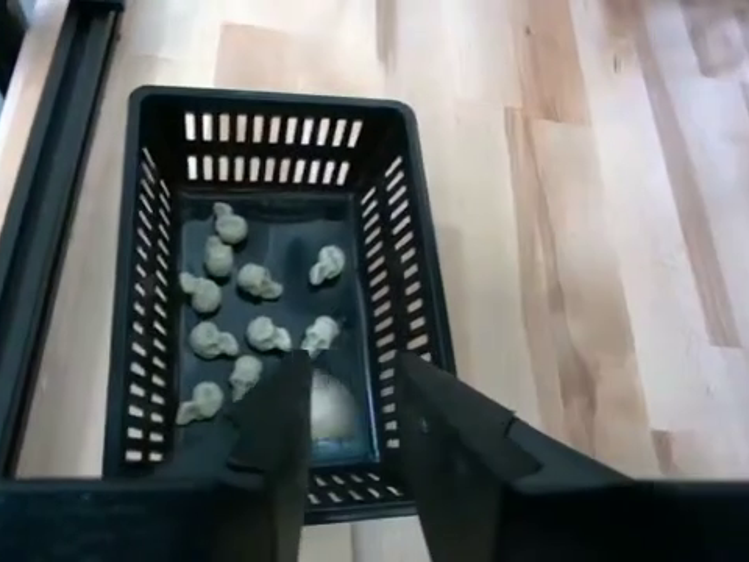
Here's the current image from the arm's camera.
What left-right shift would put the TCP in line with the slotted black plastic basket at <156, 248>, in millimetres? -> 70 millimetres to the left, approximately.
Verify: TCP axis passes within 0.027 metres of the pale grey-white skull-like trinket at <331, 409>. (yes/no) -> no
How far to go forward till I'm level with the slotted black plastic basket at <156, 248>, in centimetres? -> Close to 9.5 centimetres.
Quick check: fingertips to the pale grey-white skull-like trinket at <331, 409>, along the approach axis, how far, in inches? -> Around 3.3 inches forward.
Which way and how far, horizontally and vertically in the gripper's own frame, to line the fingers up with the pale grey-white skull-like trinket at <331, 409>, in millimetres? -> The gripper should go 1 millimetre to the left and 65 millimetres down.
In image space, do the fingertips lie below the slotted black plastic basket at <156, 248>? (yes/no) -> Yes.
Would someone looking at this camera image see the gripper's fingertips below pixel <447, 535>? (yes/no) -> No.
